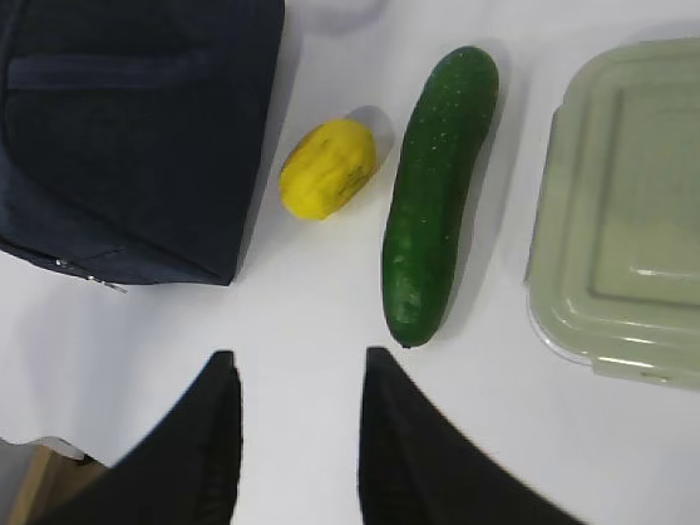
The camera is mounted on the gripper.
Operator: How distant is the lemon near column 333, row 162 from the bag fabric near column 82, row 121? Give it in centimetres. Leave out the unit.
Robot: 14.0
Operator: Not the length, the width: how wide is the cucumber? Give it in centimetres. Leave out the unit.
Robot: 3.9
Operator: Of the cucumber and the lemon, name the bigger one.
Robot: cucumber
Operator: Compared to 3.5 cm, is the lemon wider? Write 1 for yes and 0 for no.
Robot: 1
